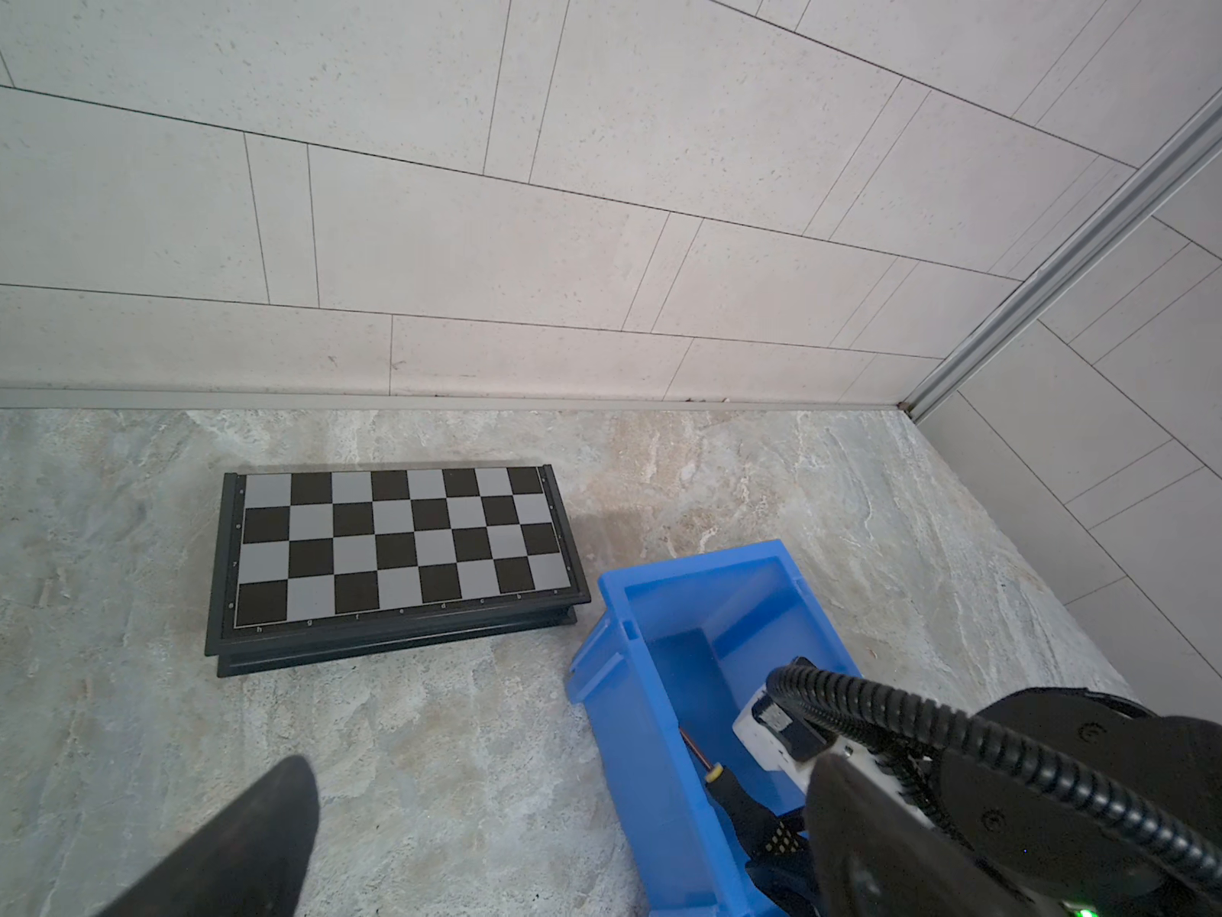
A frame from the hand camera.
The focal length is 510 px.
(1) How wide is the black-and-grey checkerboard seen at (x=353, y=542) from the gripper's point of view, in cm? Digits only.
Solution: 10.4
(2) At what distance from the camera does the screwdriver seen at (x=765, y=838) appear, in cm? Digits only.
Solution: 27.2
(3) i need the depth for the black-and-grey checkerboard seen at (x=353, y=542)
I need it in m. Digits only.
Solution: 0.355
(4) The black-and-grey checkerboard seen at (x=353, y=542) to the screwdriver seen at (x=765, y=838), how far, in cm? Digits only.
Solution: 30.0
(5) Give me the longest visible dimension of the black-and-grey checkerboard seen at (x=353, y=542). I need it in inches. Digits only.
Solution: 8.4
